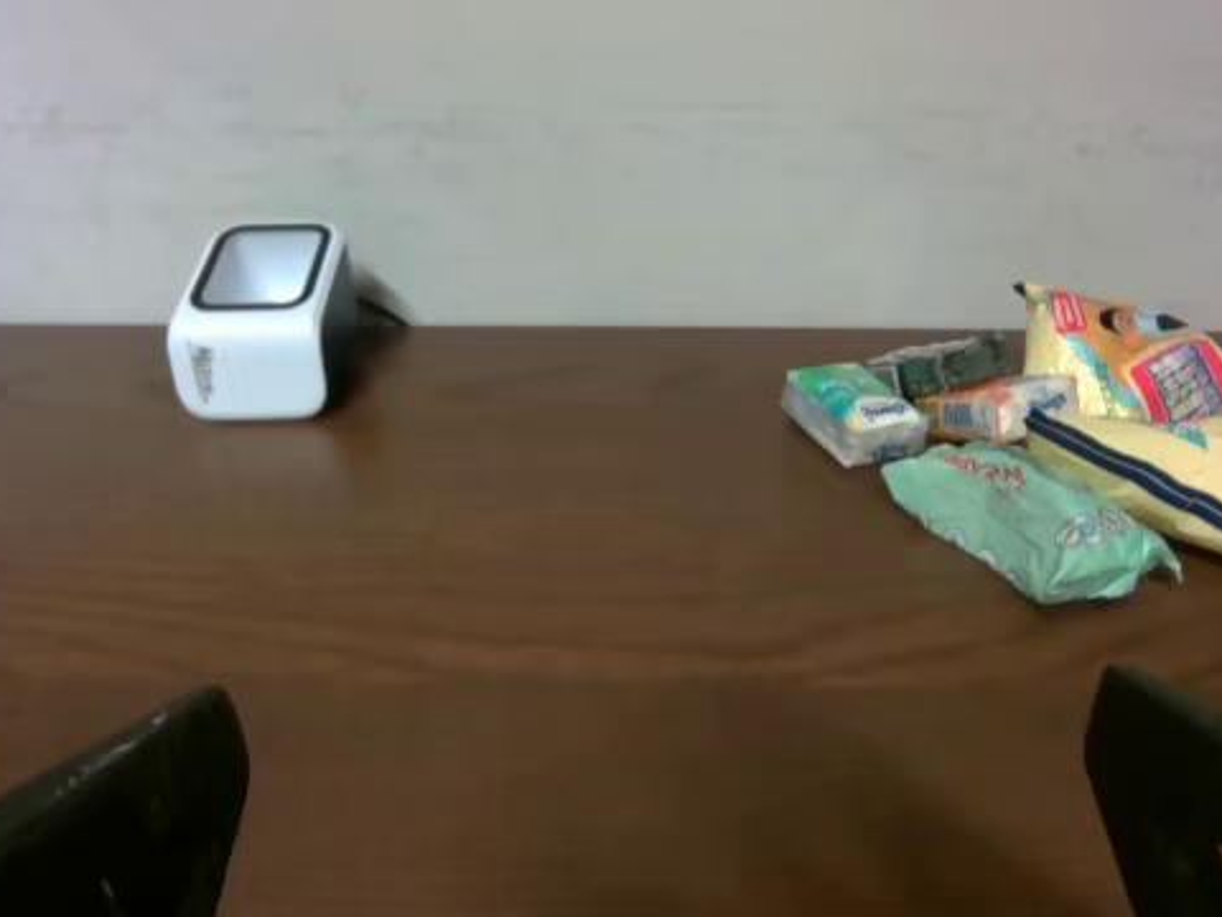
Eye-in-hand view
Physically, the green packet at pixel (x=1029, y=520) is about 10.3 cm in length.
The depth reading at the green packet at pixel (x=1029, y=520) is 35.3 cm.
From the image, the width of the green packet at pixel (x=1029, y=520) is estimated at 4.7 cm.
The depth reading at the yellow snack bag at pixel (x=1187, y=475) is 35.2 cm.
